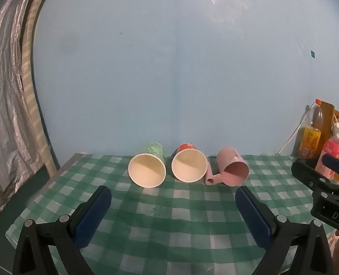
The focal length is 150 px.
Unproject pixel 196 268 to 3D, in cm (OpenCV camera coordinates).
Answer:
(3.8, 19.2, 15.4)

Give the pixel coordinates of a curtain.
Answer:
(0,125)

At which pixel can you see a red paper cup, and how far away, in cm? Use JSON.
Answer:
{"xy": [189, 164], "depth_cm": 40.0}

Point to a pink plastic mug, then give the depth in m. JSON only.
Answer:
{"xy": [232, 170], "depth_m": 0.366}

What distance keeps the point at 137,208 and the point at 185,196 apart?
109mm

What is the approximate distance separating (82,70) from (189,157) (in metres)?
0.414

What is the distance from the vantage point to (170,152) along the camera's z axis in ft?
1.580

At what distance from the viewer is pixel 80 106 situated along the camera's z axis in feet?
1.380

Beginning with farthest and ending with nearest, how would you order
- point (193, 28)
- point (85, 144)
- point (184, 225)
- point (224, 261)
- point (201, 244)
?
point (85, 144)
point (193, 28)
point (184, 225)
point (201, 244)
point (224, 261)

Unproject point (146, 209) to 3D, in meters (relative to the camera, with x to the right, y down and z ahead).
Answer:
(-0.046, 0.141, 0.270)

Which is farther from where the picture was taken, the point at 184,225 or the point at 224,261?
the point at 184,225

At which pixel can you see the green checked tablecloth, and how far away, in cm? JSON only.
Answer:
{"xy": [173, 222], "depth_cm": 24.2}

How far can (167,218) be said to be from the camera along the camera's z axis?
250 millimetres

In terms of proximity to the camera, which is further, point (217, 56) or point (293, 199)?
point (217, 56)

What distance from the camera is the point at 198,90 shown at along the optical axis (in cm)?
41.2

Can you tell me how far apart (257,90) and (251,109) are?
0.067 meters

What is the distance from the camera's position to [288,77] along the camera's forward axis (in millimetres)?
380

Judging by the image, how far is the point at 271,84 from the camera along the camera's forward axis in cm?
39.6

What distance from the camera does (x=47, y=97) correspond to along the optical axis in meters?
0.400

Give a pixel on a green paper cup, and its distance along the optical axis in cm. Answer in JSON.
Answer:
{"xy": [148, 168], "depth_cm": 38.3}

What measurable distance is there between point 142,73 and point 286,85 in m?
0.494

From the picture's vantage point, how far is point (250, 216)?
7.2cm
